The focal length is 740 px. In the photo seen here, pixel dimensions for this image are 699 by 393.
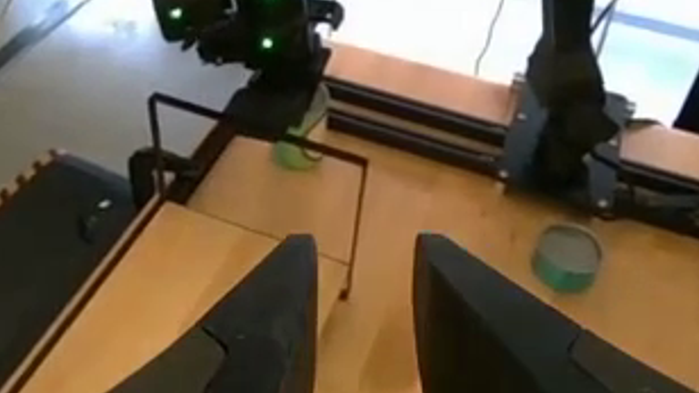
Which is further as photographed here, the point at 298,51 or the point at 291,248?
the point at 298,51

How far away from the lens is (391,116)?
2.966ft

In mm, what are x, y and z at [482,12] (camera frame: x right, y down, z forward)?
(482, -679, 2699)

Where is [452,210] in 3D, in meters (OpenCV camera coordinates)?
(0.110, 0.013, 0.818)

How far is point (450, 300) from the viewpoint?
0.088 m

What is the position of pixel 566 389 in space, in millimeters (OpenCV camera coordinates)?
(18, 16, 65)

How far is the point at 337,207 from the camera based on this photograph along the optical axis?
80.6 centimetres

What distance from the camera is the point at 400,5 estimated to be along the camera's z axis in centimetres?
269.1

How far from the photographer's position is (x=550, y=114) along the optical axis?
0.829 m

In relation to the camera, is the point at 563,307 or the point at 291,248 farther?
the point at 563,307

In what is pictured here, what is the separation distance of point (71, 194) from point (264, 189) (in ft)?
4.133

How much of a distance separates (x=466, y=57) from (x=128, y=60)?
1138mm

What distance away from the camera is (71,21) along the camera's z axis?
2525 mm

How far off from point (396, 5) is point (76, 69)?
3.821 ft

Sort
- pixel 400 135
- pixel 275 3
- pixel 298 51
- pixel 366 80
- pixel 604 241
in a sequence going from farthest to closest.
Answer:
pixel 366 80, pixel 400 135, pixel 604 241, pixel 298 51, pixel 275 3

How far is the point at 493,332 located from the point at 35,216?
194.3 cm

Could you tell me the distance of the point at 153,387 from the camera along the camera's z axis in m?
0.062

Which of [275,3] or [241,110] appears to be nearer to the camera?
[275,3]

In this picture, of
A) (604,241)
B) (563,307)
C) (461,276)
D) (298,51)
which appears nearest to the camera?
(461,276)

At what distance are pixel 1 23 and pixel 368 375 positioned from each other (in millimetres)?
2333

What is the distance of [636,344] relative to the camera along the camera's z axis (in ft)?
2.353

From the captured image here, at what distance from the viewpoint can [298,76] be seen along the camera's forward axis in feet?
2.290

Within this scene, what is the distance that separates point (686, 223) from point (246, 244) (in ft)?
1.537
